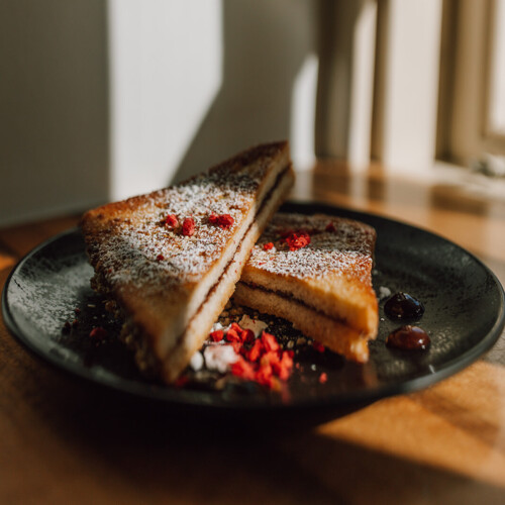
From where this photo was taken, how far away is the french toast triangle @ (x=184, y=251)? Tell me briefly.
It's about 0.379 meters away.
